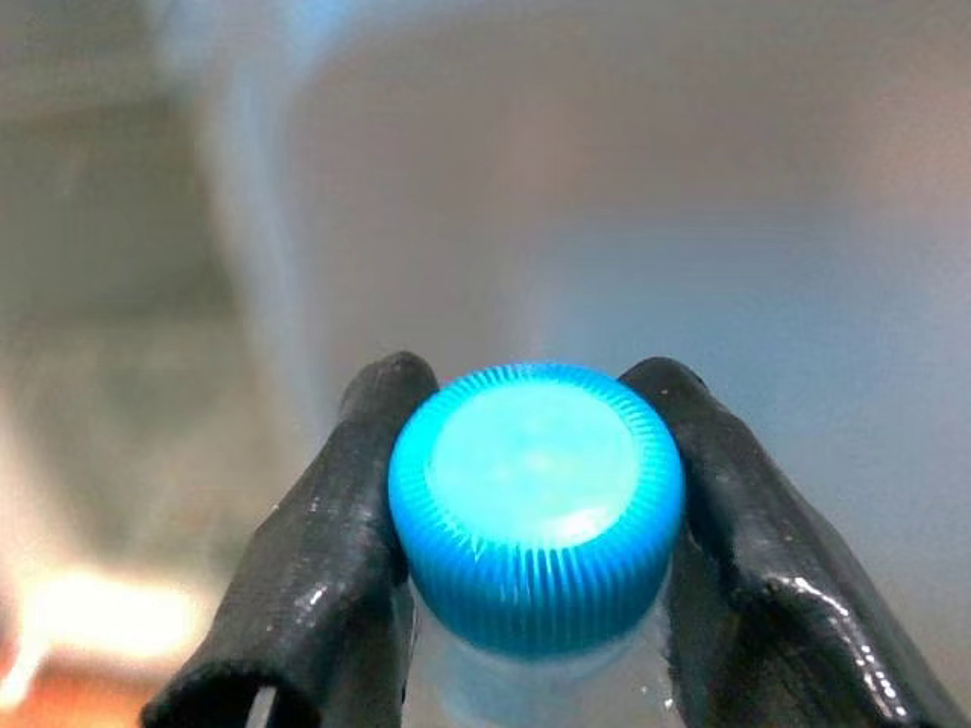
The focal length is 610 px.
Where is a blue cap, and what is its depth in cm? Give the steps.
Pixel: (537, 478)
Endpoints: (537, 364), (537, 655)
Apparent span = 655 − 364 = 291 px
True span ≈ 3.4 cm
Distance from the camera = focal length × true span / apparent span = 610 × 3.4 / 291 = 7.1 cm
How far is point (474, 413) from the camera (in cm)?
7.2
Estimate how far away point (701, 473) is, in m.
0.067
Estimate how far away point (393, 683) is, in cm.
6.4
